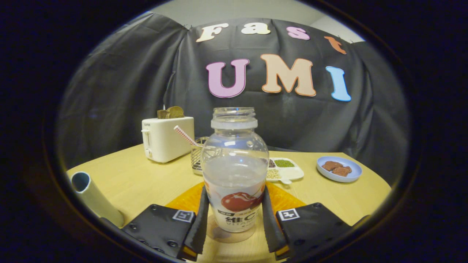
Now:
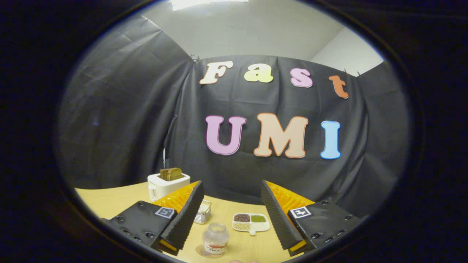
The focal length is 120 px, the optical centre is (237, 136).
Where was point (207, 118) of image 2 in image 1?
[207, 66]
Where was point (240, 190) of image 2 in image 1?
hidden
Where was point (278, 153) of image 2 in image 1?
[288, 89]
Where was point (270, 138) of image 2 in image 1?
[277, 75]
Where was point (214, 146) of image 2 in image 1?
[218, 90]
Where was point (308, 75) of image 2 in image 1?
[304, 32]
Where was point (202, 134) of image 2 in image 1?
[203, 83]
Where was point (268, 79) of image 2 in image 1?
[266, 31]
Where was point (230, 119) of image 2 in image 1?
[232, 62]
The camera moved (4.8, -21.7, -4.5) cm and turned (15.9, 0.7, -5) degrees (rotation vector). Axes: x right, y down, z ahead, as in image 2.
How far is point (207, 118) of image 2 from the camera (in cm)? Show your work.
Same point in image 1: (207, 66)
Lens distortion: too large to triangulate
Depth by eye ~ 87.4 cm
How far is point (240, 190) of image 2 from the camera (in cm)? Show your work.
Same point in image 1: hidden, so can't triangulate
Depth by eye ~ 73.0 cm
